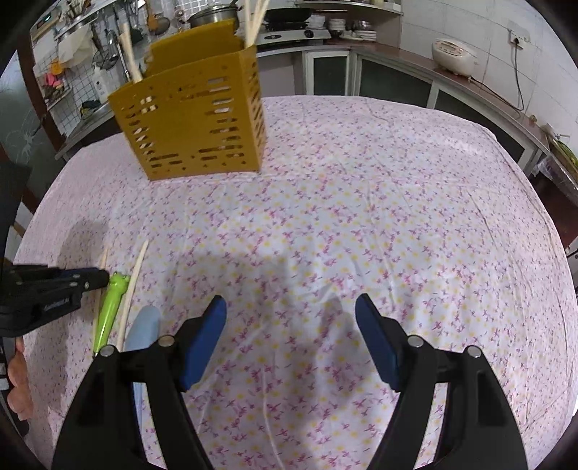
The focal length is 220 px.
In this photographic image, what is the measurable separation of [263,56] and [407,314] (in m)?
1.121

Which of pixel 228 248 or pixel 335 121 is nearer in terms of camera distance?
pixel 228 248

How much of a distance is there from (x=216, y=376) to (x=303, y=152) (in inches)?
9.33

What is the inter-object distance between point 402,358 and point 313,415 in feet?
0.273

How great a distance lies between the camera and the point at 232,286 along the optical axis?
16.0cm

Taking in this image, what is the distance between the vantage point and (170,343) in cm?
7.0

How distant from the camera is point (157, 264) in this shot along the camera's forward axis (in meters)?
0.172

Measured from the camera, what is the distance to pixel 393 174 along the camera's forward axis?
21.7cm

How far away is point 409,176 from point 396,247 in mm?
98

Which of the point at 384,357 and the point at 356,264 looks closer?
the point at 384,357

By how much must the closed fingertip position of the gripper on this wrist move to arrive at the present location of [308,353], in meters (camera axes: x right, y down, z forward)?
(0.011, 0.039, 0.002)

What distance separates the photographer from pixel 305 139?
259 mm

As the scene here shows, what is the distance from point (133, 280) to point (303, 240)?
0.157m

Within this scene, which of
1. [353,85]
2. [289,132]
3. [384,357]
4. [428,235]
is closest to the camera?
[384,357]

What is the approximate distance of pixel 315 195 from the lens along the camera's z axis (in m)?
0.205

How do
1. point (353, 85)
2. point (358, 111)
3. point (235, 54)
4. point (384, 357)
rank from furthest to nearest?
point (353, 85) → point (358, 111) → point (235, 54) → point (384, 357)

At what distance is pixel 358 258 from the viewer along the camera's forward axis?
0.547ft

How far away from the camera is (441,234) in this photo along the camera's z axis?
172 mm

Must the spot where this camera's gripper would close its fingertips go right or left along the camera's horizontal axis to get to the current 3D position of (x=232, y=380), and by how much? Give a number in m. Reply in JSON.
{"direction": "left", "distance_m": 0.039}

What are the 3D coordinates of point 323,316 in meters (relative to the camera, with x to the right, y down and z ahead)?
(0.023, 0.054, 0.144)

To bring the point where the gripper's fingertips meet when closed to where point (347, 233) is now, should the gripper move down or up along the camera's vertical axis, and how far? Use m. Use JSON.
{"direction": "up", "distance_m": 0.040}

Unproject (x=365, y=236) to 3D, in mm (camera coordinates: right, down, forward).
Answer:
(63, 0, 177)

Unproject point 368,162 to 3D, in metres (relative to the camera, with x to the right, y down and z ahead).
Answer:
(0.089, -0.084, 0.229)

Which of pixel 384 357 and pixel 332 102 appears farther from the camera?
pixel 332 102

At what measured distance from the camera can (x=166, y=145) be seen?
20.0 cm

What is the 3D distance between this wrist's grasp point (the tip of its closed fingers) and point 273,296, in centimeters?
2.9

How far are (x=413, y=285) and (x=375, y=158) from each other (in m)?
0.153
